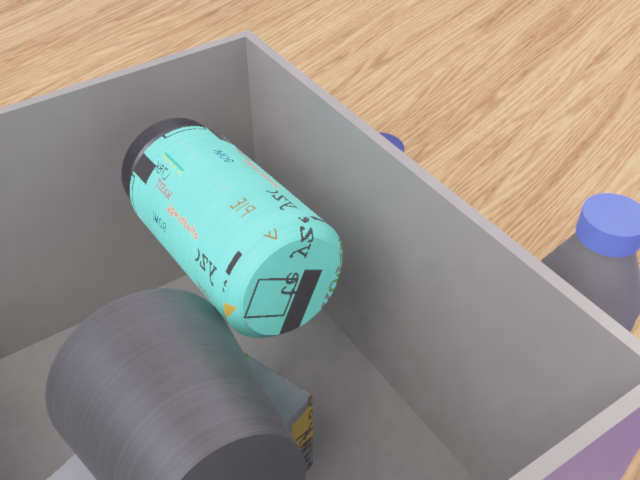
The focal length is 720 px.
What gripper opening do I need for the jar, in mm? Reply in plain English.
Approximately 60 mm.
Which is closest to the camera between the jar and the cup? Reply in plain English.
The cup, I think.
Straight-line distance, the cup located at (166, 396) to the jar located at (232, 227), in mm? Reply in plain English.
84 mm or so.
